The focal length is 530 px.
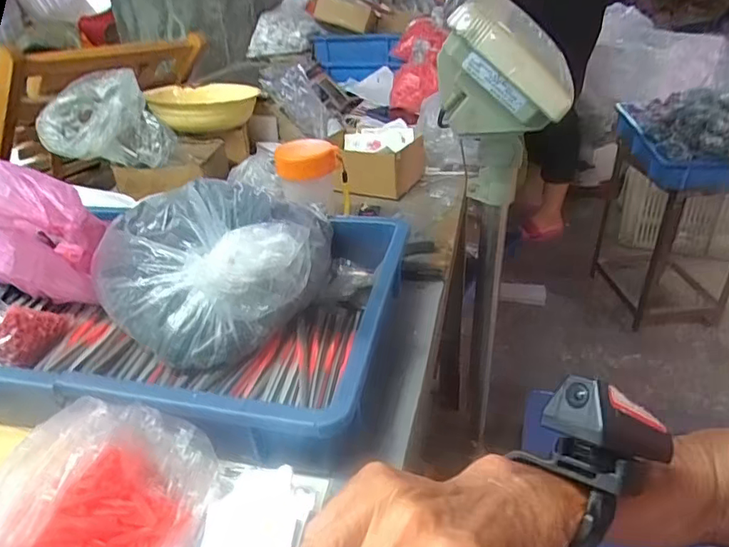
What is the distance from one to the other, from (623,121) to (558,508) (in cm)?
131.2

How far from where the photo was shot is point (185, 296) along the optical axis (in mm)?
397

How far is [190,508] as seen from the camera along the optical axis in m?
0.347

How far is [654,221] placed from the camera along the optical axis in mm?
1718

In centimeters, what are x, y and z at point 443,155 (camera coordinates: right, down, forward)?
(13.1, -19.7, 87.9)

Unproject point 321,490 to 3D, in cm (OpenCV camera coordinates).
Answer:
(-3.1, 15.6, 38.0)

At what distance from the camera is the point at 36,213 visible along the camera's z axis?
0.389 m

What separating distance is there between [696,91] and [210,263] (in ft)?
3.895

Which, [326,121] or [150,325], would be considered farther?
[326,121]

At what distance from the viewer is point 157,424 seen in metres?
0.366

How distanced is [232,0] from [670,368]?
1.518 metres

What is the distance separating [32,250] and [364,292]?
0.294 m

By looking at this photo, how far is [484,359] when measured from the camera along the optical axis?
5.171 feet

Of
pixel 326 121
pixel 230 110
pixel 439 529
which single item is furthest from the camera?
pixel 326 121

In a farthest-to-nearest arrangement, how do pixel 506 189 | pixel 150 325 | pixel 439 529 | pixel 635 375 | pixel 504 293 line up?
1. pixel 504 293
2. pixel 635 375
3. pixel 506 189
4. pixel 150 325
5. pixel 439 529

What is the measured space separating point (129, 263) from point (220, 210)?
0.086 meters

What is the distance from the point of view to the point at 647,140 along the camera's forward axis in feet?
3.986

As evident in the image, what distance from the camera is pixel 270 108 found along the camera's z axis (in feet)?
3.332

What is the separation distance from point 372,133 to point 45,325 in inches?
23.83

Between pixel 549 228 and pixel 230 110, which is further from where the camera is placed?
pixel 549 228

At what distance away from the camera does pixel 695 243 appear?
66.41 inches

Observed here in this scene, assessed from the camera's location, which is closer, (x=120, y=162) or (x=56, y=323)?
(x=56, y=323)

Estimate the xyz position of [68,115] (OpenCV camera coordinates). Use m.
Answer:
(-0.426, -0.227, 0.758)
